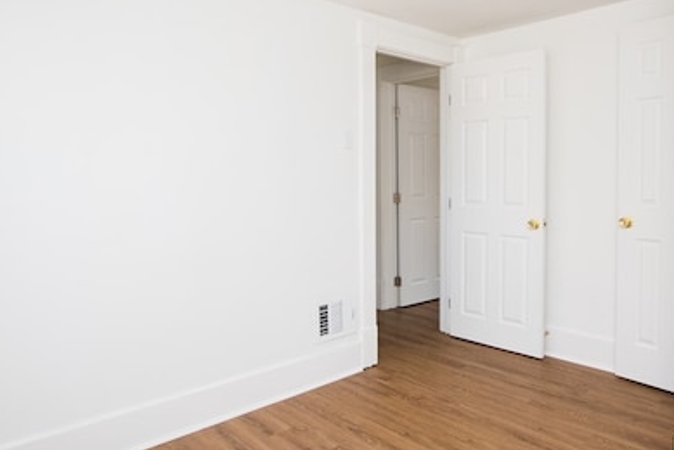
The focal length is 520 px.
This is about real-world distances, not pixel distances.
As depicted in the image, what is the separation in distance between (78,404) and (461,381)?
2.00 metres

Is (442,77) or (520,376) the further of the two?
(442,77)

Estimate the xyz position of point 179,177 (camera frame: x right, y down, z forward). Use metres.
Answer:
(-0.76, -0.25, 2.75)

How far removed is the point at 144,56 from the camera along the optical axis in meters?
2.59

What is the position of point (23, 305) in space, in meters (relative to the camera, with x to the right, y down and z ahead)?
(-1.25, 0.32, 2.41)

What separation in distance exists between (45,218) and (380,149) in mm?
2989

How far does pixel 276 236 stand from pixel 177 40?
1.15 metres

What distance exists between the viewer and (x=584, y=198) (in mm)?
3304

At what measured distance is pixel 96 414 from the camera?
2.60 metres

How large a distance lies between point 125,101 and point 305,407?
1.83m

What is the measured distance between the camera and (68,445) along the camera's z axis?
99.3 inches

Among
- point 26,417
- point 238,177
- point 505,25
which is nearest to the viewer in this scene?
point 26,417

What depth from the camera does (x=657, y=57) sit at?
2704mm

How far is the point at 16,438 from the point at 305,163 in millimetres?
1808

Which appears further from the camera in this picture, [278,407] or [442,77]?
[442,77]

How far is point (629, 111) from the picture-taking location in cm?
289

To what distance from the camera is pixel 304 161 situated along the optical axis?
3.18 m

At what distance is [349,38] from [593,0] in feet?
5.13

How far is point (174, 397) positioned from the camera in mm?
2808

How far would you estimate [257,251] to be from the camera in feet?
9.99

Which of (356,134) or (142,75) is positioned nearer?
(142,75)

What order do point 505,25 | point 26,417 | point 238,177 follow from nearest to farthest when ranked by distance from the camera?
1. point 26,417
2. point 238,177
3. point 505,25

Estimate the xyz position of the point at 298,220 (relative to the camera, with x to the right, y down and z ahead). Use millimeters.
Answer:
(-208, -34, 3191)
